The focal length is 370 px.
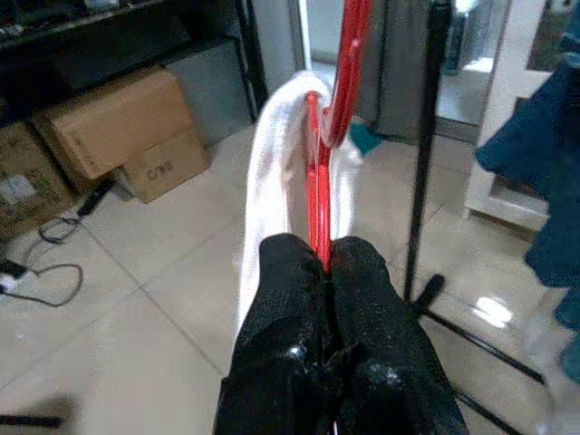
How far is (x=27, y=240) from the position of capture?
1.382 m

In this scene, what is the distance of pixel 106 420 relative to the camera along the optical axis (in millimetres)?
835

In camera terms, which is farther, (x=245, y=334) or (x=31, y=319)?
(x=31, y=319)

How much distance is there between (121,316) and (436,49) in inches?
40.05

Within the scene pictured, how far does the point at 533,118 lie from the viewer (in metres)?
0.511

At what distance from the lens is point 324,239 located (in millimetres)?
102

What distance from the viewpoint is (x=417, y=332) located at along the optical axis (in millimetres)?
65

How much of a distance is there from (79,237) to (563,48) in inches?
57.50

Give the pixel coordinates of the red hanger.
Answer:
(320, 196)

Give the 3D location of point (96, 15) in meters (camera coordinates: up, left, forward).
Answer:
(0.612, 0.602, 1.139)

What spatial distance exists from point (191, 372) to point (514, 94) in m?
1.011

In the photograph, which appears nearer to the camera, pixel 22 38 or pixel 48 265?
pixel 22 38

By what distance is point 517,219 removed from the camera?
3.362 feet

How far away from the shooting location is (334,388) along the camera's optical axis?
6.4cm

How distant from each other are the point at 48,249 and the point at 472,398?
1.400m

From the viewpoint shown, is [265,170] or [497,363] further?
[497,363]

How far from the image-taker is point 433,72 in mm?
495

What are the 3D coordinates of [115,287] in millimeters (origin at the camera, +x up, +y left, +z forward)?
(-233, 541, 1133)
